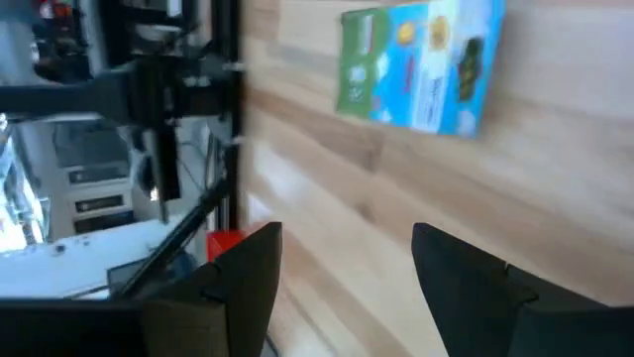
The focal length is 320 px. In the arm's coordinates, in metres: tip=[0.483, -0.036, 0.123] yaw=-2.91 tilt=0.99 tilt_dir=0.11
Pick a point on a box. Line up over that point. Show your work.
Box: at (419, 46)
Where the gripper would land: (525, 183)
Gap right in the image ≈ -0.054 m
Gap up in the image ≈ 0.073 m
Image right, in the arm's axes = (cos(yaw), sin(yaw)) = (cos(-2.91), sin(-2.91)) = (-0.973, -0.230)
Image up, in the arm's axes = (-sin(yaw), cos(yaw)) = (0.230, -0.973)
Move = gap right · image right + gap up · image up = -0.054 · (-0.973, -0.230) + 0.073 · (0.230, -0.973) = (0.069, -0.059) m
Target = tip + move = (0.483, -0.036) + (0.069, -0.059) = (0.552, -0.095) m
Length of the move = √(0.069² + (-0.059)²) = 0.091 m
Lined up already (within 0.02 m)? 0.091 ≥ 0.02, so no
